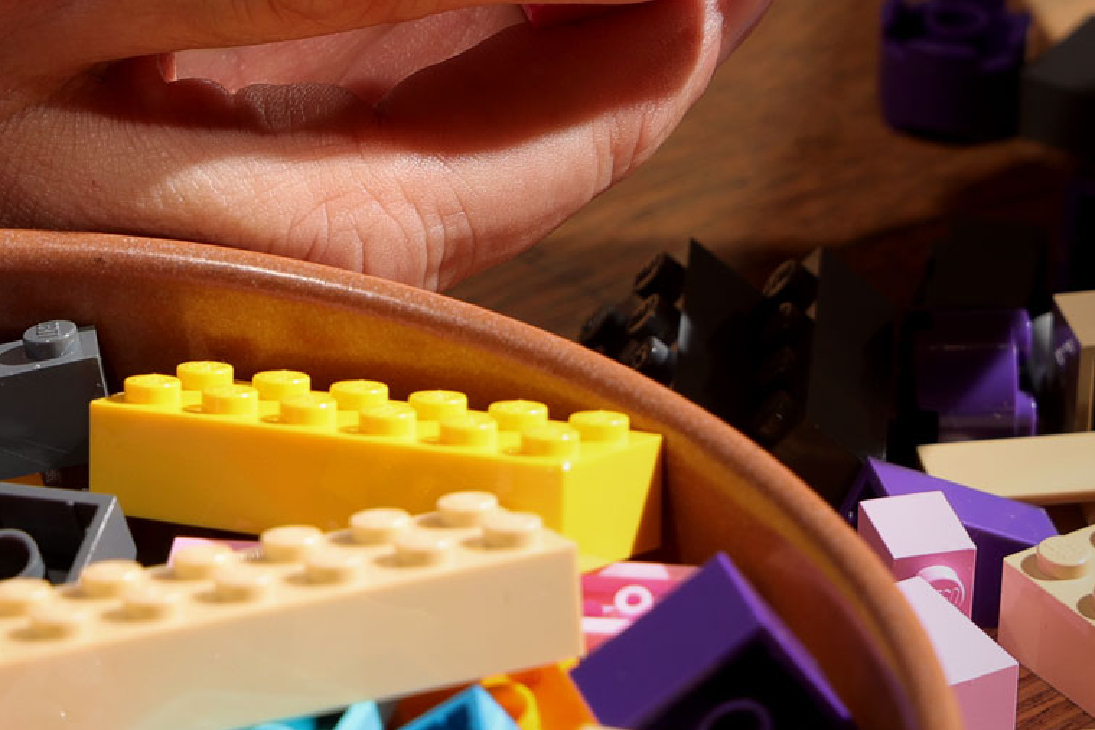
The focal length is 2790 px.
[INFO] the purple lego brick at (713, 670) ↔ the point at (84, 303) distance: 7cm
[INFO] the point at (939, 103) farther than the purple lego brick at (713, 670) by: 13cm
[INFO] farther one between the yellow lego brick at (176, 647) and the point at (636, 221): the point at (636, 221)
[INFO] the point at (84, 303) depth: 26cm
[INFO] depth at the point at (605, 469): 23cm
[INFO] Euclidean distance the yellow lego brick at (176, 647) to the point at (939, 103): 17cm
